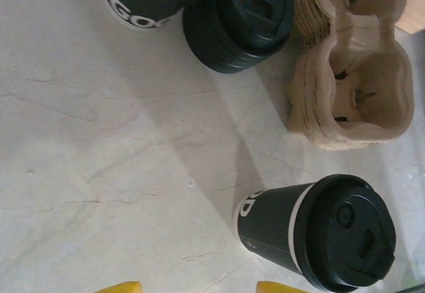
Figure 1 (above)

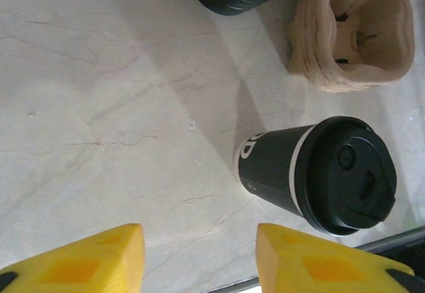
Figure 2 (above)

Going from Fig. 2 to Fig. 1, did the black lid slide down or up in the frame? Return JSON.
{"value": "down"}
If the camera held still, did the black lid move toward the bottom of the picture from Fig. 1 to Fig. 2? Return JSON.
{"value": "no"}
